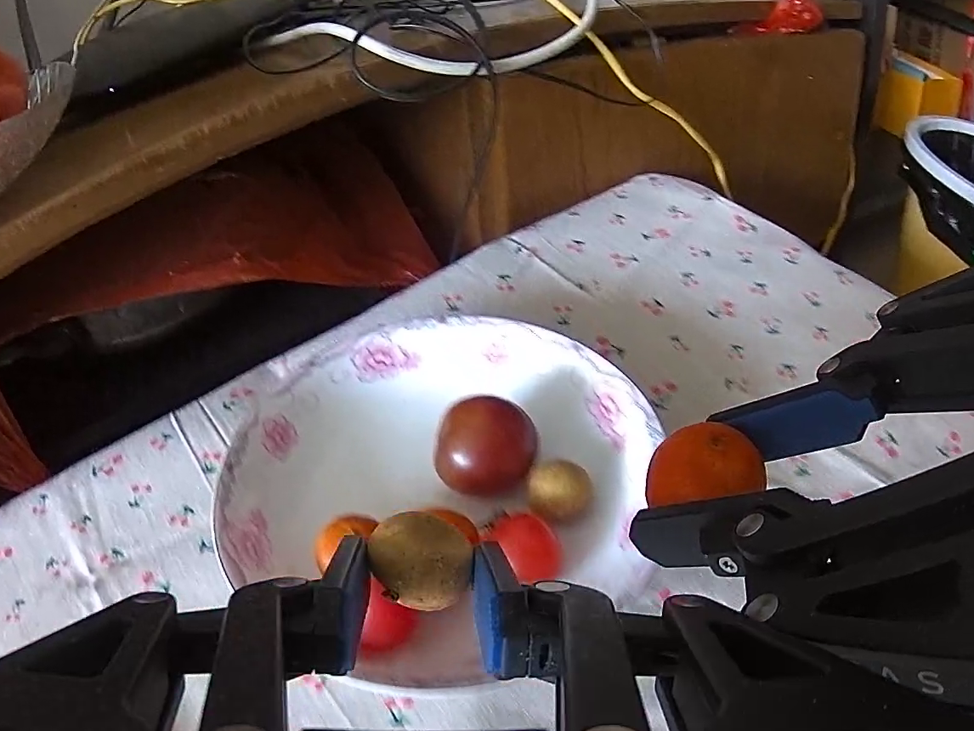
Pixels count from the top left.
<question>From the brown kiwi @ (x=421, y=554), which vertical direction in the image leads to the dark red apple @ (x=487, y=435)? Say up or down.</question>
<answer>up</answer>
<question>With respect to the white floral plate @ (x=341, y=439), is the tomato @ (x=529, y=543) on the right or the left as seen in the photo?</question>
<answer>right</answer>
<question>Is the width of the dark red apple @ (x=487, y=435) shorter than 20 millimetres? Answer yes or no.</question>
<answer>No.</answer>
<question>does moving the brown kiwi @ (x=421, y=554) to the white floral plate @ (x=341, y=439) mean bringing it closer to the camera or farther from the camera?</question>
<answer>farther</answer>
